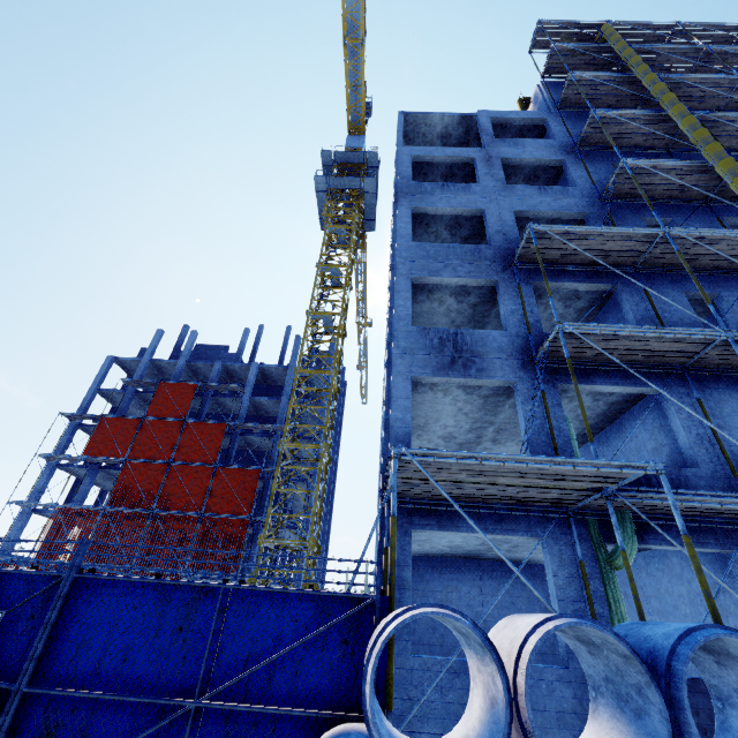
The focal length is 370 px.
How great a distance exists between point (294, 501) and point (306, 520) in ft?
28.8

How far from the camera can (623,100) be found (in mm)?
18500

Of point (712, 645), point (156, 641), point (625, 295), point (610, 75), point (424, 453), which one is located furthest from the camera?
point (610, 75)

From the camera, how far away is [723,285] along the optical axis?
12227 mm

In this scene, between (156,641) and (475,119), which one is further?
(475,119)

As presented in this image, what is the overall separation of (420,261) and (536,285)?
4.02m

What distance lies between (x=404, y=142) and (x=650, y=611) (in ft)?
75.4

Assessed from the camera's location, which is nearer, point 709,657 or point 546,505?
point 709,657

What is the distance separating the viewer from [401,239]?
13586 millimetres

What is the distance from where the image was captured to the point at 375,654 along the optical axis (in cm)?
313

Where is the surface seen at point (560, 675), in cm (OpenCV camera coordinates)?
(351, 560, 675)

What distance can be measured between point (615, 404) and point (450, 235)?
9.34 metres

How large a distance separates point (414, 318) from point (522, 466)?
9.62 m

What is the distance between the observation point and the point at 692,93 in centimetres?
1812

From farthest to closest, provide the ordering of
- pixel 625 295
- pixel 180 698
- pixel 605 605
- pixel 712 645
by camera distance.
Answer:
pixel 625 295 → pixel 605 605 → pixel 180 698 → pixel 712 645

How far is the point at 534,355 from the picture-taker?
10.2 m

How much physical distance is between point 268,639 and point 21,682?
274 cm

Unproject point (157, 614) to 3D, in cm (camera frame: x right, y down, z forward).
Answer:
(-261, 303, 456)

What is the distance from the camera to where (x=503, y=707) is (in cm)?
297

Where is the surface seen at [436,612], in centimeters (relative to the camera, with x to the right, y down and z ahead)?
(60, 216, 328)

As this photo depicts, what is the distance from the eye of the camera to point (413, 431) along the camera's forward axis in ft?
47.8

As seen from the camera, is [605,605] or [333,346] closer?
[605,605]

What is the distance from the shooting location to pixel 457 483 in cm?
709
